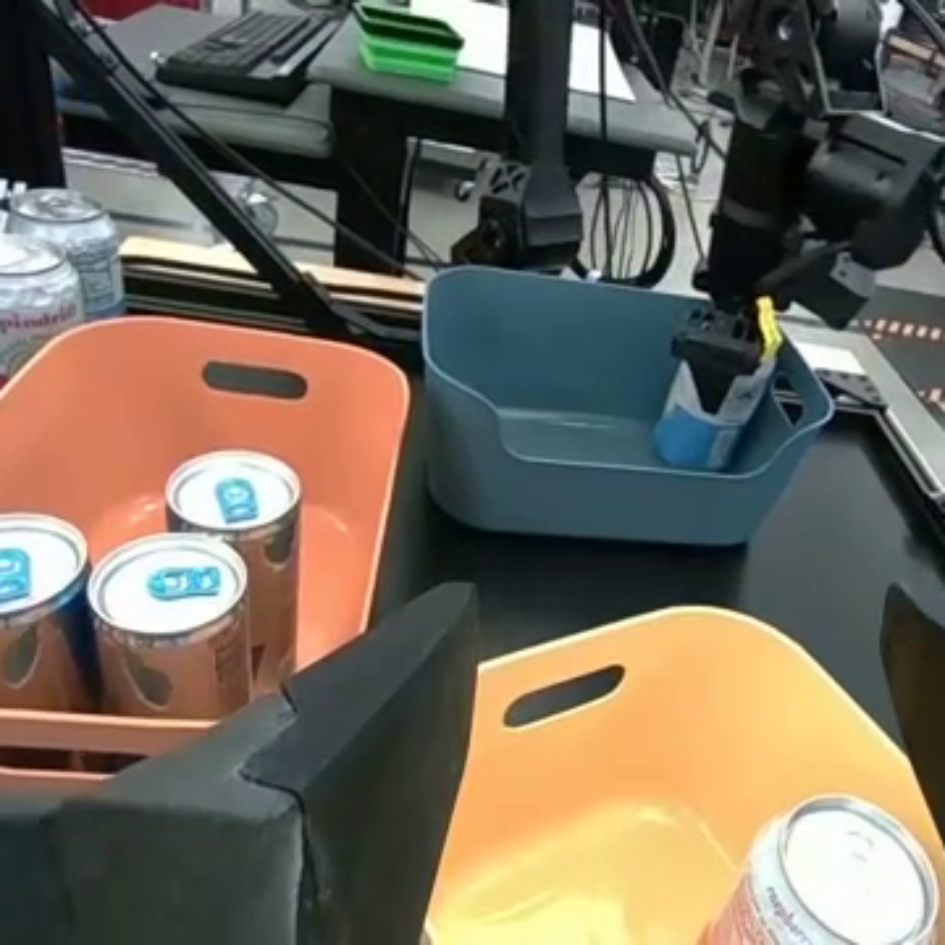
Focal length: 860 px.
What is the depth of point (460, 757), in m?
0.100
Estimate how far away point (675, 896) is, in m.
0.390
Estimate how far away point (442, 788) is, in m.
0.091
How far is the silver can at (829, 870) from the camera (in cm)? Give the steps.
Physical span ~ 6.5 cm
Edges: (744, 870), (933, 870)
Span in pixels = 933 - 744 = 189 px
Distance from the camera = focal length * physical span / span in pixels = 860 * 6.5 / 189 = 29.6 cm
